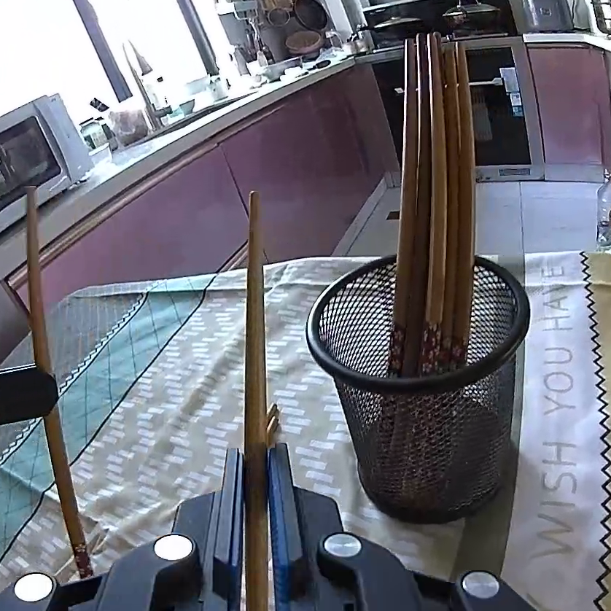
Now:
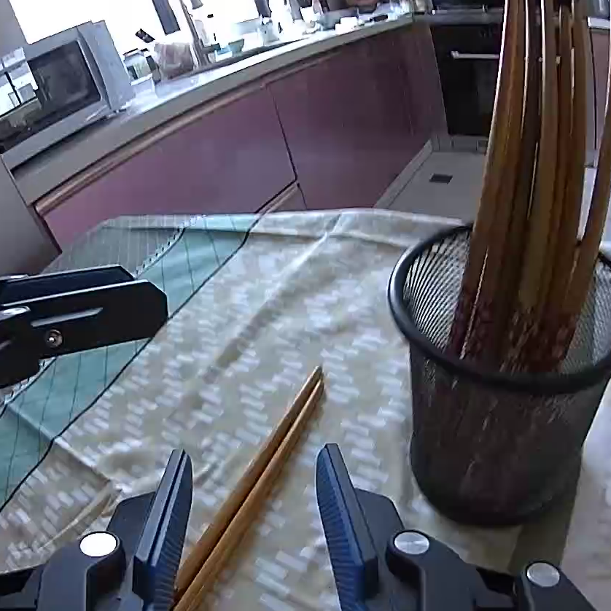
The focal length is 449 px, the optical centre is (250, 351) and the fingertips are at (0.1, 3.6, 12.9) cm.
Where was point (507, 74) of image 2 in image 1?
[408, 113]
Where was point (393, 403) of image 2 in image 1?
[340, 427]
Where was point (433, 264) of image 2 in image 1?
[349, 300]
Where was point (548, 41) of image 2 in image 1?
[435, 80]
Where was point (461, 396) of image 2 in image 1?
[387, 412]
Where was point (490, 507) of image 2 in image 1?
[432, 505]
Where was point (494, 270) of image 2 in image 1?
[403, 294]
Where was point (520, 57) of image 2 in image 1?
[411, 102]
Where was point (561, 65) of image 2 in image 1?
[448, 100]
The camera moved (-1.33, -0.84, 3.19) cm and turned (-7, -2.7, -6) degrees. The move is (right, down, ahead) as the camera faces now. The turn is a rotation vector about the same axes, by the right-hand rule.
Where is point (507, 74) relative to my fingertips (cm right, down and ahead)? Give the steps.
Same point in image 1: (408, 113)
Lens distortion: too large to triangulate
Estimated depth ≈ 13.0 cm
Right of the camera ≈ 10.2 cm
Down from the camera ≈ -10.9 cm
From the fingertips = (right, down, depth) - fingertips = (10.2, -10.9, 13.0) - (0.1, 3.6, 12.9) = (10.1, -14.5, 0.1) cm
Between the fingers? no
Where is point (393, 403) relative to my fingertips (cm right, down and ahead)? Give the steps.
Same point in image 1: (340, 427)
Lens distortion: too large to triangulate
Estimated depth ≈ 22.7 cm
Right of the camera ≈ 7.5 cm
Down from the camera ≈ 2.7 cm
From the fingertips = (right, down, depth) - fingertips = (7.5, 2.7, 22.7) - (0.1, 3.6, 12.9) = (7.4, -0.9, 9.8) cm
Between the fingers? no
